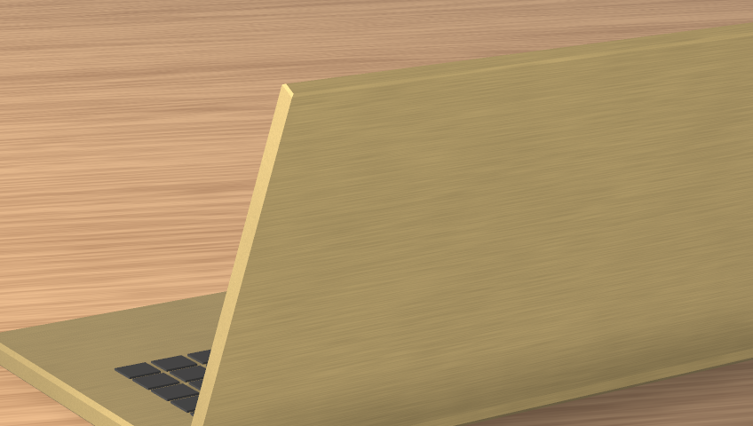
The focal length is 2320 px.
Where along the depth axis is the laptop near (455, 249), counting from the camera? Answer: about 0.945 m
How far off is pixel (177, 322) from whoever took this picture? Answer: about 1.150 m
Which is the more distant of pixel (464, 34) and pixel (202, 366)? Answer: pixel (464, 34)
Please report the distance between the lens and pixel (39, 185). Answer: about 1.489 m
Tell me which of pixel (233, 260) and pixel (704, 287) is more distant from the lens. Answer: pixel (233, 260)
